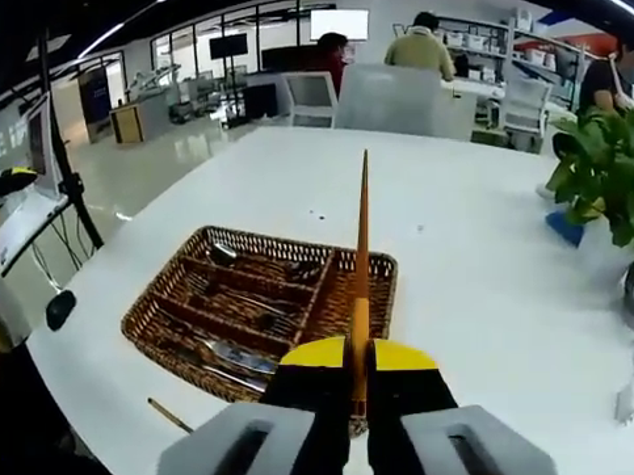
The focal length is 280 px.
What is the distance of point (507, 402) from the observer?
0.231m

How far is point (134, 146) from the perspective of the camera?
4253 mm

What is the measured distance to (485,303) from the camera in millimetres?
353

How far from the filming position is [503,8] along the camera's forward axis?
2.756 meters

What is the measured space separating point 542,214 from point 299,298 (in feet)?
1.943

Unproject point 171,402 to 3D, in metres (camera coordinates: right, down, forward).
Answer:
(-0.198, 0.216, 0.279)

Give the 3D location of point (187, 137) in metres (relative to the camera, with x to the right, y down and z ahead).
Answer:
(-2.274, -1.636, 4.138)

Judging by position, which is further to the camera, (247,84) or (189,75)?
(189,75)

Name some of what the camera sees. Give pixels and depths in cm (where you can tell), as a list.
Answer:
- white office table (498, 303): 34.9 cm
- wicker cutlery tray (265, 310): 38.8 cm
- wooden chopstick (360, 257)

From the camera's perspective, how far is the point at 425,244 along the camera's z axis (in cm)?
47.3

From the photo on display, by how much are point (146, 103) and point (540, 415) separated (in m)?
5.704

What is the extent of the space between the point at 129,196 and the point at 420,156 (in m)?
3.168

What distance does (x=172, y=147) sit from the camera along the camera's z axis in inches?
149.74

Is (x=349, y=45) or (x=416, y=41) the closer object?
(x=416, y=41)

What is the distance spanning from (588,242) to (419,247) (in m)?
0.428

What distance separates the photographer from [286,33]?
196.79 inches

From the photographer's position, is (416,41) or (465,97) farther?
(465,97)

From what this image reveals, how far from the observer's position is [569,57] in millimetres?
1685
